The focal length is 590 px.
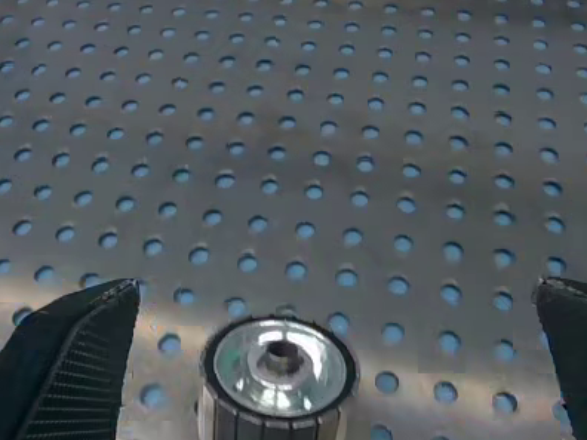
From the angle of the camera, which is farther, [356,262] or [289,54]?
[289,54]

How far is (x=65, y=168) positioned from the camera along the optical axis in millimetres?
220

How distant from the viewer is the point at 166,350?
176 millimetres

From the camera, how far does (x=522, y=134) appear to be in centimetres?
23.2

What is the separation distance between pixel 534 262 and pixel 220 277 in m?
0.10

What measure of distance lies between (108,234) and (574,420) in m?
0.16

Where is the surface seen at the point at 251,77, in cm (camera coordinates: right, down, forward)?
(-1.8, -6.1, 25.2)

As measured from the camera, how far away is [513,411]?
166 millimetres

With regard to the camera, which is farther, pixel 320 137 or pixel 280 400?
pixel 320 137

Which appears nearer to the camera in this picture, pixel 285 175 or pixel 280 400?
pixel 280 400

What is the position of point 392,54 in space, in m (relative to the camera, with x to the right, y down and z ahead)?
(0.043, -0.074, 0.264)

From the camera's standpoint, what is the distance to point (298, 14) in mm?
279

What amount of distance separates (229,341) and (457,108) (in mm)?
149

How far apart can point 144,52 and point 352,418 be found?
0.18 metres

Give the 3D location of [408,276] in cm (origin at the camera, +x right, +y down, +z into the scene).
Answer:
(3.7, 1.8, 19.3)

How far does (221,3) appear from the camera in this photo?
284 mm

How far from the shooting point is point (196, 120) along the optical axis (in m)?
0.24

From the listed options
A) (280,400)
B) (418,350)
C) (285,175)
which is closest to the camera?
(280,400)

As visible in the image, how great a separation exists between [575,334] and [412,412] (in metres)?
0.08

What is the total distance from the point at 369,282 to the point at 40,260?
111 millimetres

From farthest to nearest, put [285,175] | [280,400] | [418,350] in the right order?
[285,175], [418,350], [280,400]

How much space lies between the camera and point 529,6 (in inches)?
11.20

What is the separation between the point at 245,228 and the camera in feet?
0.67
